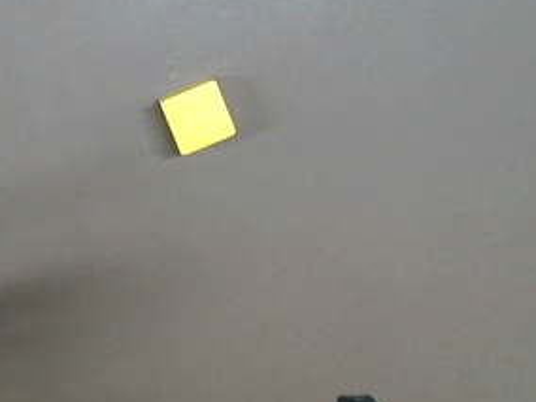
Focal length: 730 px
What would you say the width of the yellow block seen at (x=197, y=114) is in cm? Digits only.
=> 5.2
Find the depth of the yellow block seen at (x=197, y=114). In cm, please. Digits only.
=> 65.3
